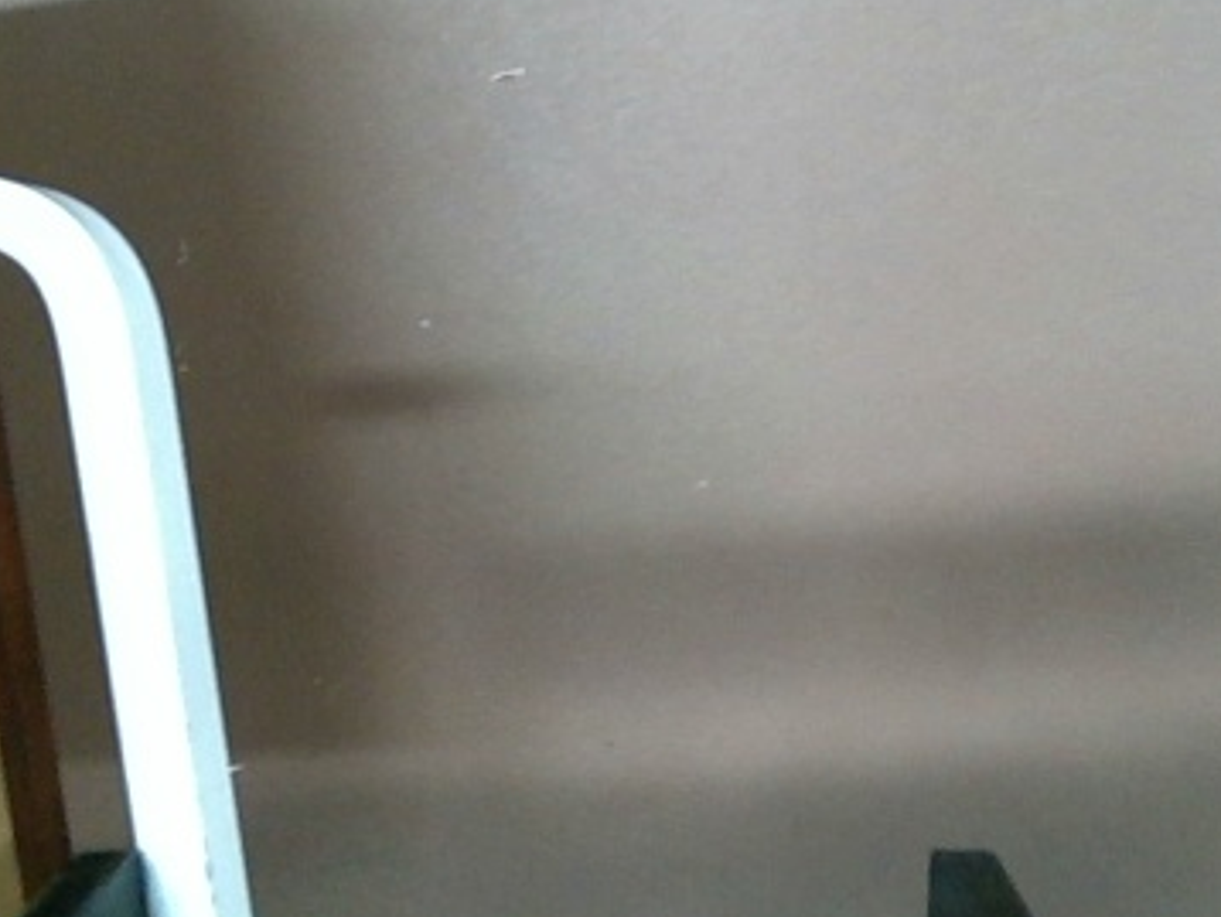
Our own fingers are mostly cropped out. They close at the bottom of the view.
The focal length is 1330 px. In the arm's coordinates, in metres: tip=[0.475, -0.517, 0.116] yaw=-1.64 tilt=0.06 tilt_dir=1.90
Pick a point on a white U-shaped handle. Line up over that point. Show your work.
White U-shaped handle: at (110, 335)
Where the gripper would land: (610, 609)
Offset right in the image ≈ -0.043 m
Offset up in the image ≈ 0.070 m
Image right, in the arm's axes = (cos(yaw), sin(yaw)) = (cos(-1.64), sin(-1.64)) = (-0.069, -0.998)
Image up, in the arm's axes = (-sin(yaw), cos(yaw)) = (0.998, -0.069)
Move = offset right * image right + offset up * image up = -0.043 * (-0.069, -0.998) + 0.070 * (0.998, -0.069) = (0.073, 0.038) m
Goal = tip + move = (0.475, -0.517) + (0.073, 0.038) = (0.548, -0.479) m
Length of the move = sqrt(0.073^2 + 0.038^2) = 0.082 m
Lined up before moving (within 0.02 m)? 0.082 >= 0.02, so no
